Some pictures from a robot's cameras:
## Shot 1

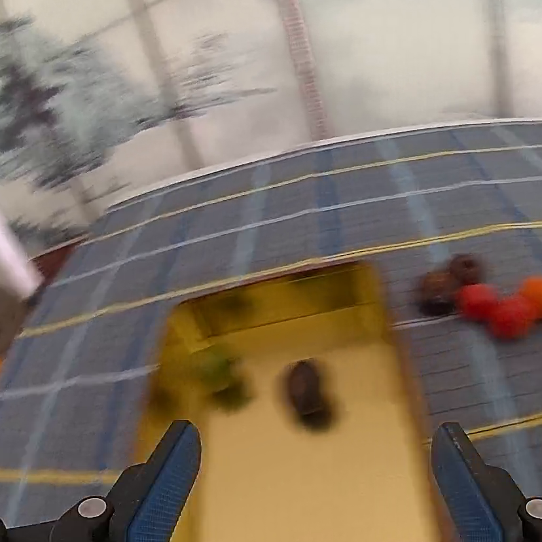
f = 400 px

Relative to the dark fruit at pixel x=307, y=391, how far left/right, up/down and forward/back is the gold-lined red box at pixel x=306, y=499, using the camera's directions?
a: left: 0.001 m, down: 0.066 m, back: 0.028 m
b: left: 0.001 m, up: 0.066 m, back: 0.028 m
a
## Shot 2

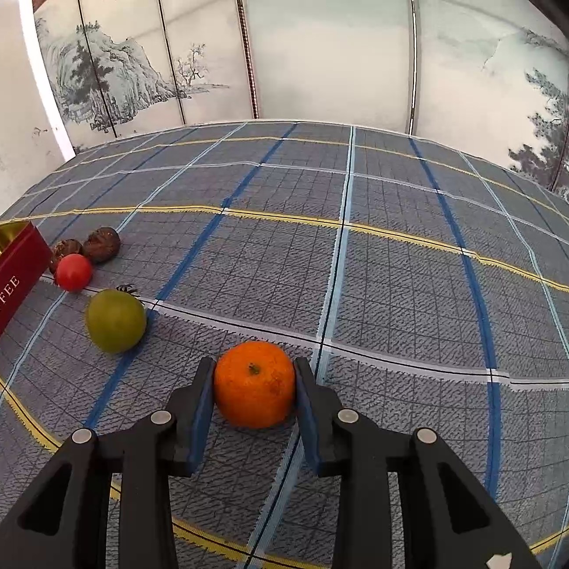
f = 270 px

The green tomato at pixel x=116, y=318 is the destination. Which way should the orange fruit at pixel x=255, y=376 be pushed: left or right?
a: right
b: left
b
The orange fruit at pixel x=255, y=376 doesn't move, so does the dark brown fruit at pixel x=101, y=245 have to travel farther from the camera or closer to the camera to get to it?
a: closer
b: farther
a
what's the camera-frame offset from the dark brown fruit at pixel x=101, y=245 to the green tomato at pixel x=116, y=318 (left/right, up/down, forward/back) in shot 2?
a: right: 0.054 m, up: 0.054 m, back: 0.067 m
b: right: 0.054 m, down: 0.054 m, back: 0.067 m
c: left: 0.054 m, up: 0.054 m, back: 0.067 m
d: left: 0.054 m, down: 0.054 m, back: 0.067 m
b
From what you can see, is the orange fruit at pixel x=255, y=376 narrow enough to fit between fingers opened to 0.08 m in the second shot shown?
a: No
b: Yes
b
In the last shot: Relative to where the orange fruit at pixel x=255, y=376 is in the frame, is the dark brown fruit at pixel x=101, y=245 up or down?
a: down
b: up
b
